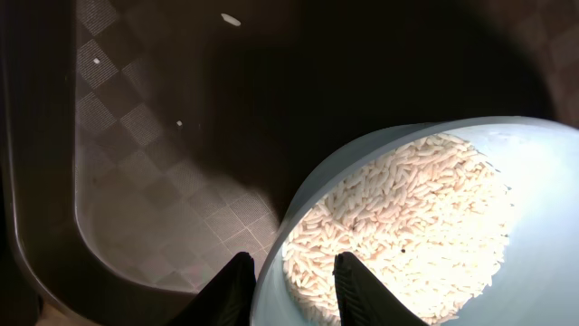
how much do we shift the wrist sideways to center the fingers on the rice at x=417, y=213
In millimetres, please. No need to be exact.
right: 48 mm
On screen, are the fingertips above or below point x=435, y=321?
above
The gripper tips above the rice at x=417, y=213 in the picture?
no
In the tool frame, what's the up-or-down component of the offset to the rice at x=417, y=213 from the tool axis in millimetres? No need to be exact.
up: 7 mm
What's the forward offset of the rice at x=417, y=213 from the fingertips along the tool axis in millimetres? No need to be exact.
21 mm
